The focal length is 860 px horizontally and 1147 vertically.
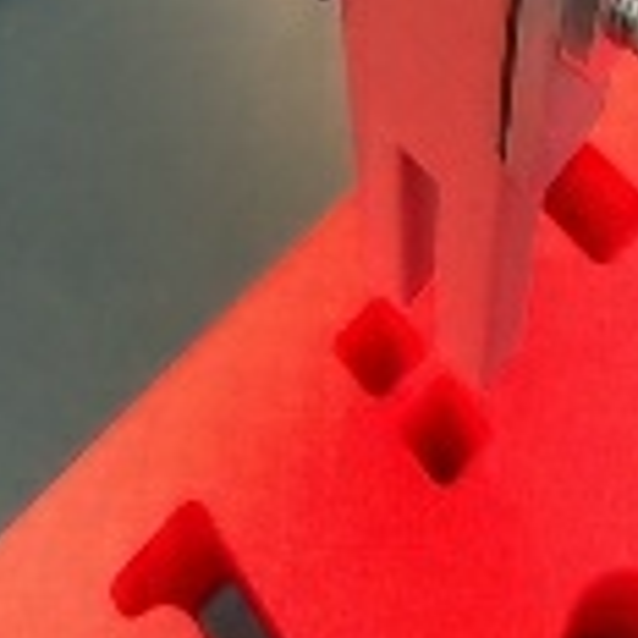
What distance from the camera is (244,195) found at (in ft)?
1.037

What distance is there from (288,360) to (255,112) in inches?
4.75

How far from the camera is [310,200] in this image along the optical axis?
0.312m

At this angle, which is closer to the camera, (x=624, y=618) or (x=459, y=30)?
(x=459, y=30)

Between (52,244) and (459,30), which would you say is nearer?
(459,30)

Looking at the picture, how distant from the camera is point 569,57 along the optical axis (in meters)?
0.107

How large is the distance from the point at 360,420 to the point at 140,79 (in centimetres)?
17.0

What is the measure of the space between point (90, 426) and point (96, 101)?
105 mm

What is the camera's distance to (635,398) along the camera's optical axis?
0.713 feet

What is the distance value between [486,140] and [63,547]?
13.8 cm

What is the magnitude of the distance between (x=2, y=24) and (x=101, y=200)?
8.7 centimetres

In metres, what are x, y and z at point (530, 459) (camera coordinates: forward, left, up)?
(0.214, -0.053, -0.026)

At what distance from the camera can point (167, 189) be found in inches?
12.63

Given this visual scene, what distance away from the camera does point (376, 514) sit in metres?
0.213

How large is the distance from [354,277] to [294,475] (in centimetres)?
4.6

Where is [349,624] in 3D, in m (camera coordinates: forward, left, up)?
(0.204, -0.007, -0.053)

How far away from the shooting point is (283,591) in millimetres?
209

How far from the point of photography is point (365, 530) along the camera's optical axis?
21.3 cm

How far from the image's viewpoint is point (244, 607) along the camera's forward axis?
10.10 inches

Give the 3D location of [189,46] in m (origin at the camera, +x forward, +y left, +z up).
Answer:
(0.347, 0.052, 0.083)

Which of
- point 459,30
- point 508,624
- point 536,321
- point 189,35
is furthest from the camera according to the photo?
point 189,35

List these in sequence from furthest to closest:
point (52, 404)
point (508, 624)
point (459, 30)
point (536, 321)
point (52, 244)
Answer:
point (52, 244) > point (52, 404) > point (536, 321) > point (508, 624) > point (459, 30)

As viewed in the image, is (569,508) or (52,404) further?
(52,404)
